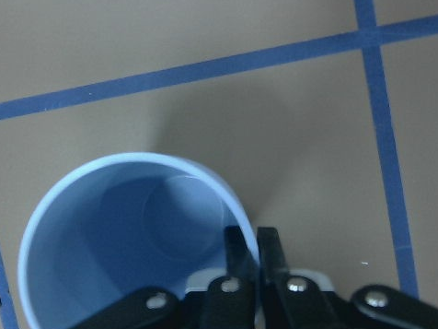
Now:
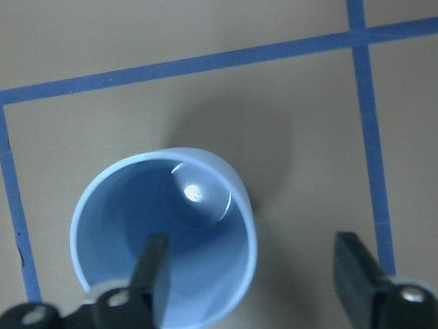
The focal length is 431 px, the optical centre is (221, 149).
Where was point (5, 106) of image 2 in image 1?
out of view
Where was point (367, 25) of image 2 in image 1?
[378, 23]
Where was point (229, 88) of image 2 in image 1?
[224, 100]
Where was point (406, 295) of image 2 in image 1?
on the gripper
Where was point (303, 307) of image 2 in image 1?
out of view
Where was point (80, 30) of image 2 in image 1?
[54, 40]
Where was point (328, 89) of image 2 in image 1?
[336, 97]
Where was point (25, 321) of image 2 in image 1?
on the gripper
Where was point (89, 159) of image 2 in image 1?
hidden
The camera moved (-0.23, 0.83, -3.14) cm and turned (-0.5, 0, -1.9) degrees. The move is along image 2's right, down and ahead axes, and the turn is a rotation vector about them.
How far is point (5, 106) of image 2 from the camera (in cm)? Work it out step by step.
Match in image 1: out of view, so can't triangulate
Depth by eye ≈ 28.2 cm
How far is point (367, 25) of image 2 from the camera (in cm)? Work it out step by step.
Match in image 1: (378, 23)
Lens distortion: small
Corrected for the turn = (378, 23) rotated by (0.5, 0, 1.9) degrees = (383, 24)
Shift in x = 383 - 367 = 16 px
Pixels from centre = 383 - 221 = 162 px
Depth = (focal length * move right - pixels from centre * move ahead) / shift = (431 * (-0.23) - 162 * (-3.14)) / 16 = (-99.13 - (-508.68)) / 16 = 409.55 / 16 = 25.6 cm
